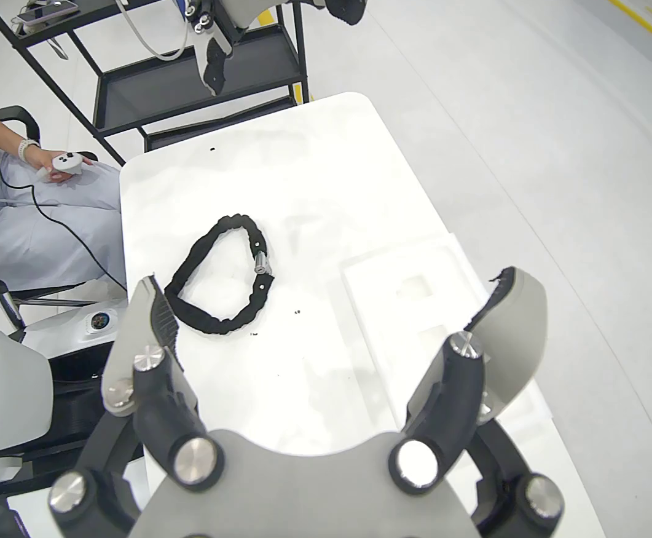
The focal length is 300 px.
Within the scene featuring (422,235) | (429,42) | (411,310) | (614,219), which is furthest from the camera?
(429,42)

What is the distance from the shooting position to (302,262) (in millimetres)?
535

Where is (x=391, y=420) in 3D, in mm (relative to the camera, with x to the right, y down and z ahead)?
(96, 227, 440)

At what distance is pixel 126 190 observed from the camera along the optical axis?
0.609m

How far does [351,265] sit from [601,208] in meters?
1.361

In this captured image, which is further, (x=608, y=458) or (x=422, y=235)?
(x=608, y=458)

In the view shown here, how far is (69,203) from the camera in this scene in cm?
70.3

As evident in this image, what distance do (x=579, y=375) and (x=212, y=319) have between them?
1.214 m

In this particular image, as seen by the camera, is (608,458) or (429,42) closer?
(608,458)

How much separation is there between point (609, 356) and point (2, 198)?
6.329 ft

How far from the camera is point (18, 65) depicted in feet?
5.955

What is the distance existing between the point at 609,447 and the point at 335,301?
113.1 cm

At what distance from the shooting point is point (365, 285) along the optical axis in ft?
1.546

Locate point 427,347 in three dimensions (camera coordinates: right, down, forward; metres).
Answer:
(0.151, 0.118, 0.443)

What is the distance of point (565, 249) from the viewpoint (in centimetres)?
115.4

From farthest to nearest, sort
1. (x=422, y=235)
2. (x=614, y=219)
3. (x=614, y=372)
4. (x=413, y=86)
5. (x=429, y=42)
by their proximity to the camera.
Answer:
(x=429, y=42) > (x=413, y=86) > (x=614, y=219) > (x=614, y=372) > (x=422, y=235)

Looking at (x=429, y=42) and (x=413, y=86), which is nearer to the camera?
(x=413, y=86)

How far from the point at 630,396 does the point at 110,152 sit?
6.667 feet

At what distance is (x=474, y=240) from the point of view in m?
1.183

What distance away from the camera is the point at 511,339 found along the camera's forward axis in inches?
2.96

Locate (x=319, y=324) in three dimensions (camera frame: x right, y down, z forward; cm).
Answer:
(-1.2, 9.4, 49.5)

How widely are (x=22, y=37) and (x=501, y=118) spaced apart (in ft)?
6.100

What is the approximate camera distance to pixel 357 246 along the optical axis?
54.1 centimetres
